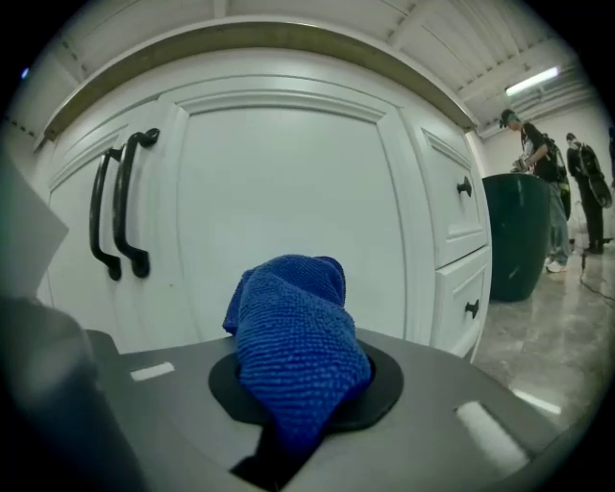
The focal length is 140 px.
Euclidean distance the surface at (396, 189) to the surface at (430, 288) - 0.128 meters
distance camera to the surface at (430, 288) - 0.146 meters
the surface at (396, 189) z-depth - 0.137 meters
